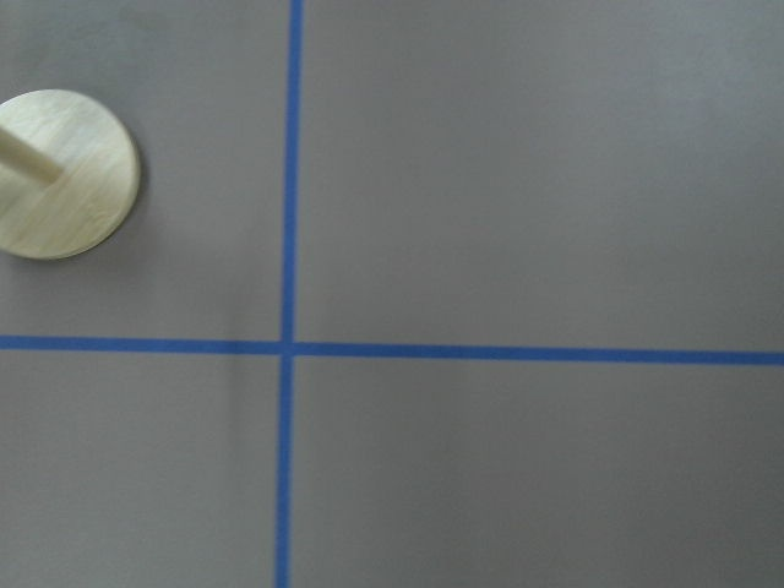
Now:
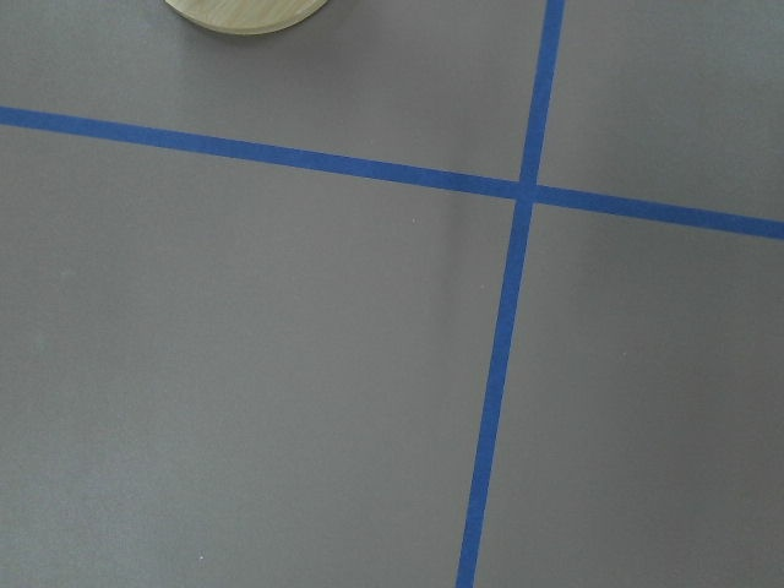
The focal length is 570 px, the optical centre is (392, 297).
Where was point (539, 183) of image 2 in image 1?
[296, 340]
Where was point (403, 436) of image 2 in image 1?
[211, 559]
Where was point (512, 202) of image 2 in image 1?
[278, 357]
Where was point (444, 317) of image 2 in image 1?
[234, 455]
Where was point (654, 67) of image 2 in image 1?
[371, 243]
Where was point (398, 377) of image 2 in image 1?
[202, 510]
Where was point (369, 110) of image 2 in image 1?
[159, 301]
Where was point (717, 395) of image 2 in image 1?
[458, 487]
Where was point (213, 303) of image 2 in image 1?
[46, 469]
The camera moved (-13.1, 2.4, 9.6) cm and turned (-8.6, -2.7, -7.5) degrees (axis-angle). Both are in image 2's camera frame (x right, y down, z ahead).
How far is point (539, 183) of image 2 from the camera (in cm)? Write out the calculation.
Same point in image 1: (296, 340)
Lens distortion: small
Corrected for the turn = (296, 340) rotated by (8.6, 2.7, 7.5) degrees = (324, 243)
Parallax in x = 324 - 539 = -215 px
Pixels from centre = 324 - 392 = -68 px
Depth = (focal length · move right - pixels from centre · move ahead) / parallax = (570 · (-13.1) - (-68) · 9.6) / (-215) = (-7467 - (-652.8)) / (-215) = -6814.2 / (-215) = 31.7 cm
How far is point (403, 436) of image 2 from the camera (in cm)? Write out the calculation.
Same point in image 1: (211, 559)
Lens distortion: small
Corrected for the turn = (211, 559) rotated by (8.6, 2.7, 7.5) degrees = (224, 437)
Parallax in x = 224 - 403 = -179 px
Pixels from centre = 224 - 392 = -168 px
Depth = (focal length · move right - pixels from centre · move ahead) / parallax = (570 · (-13.1) - (-168) · 9.6) / (-179) = (-7467 - (-1612.8)) / (-179) = -5854.2 / (-179) = 32.7 cm
